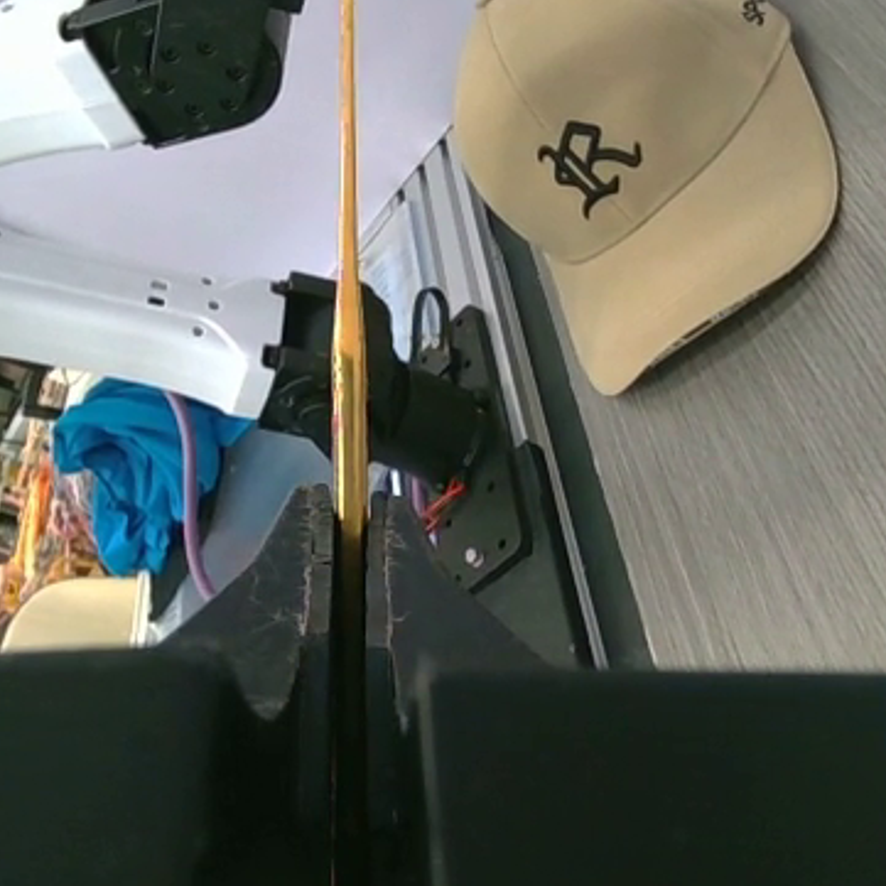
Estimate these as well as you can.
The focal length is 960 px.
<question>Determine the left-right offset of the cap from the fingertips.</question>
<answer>Right 0.126 meters.</answer>
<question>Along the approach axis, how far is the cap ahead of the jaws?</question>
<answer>0.319 meters.</answer>
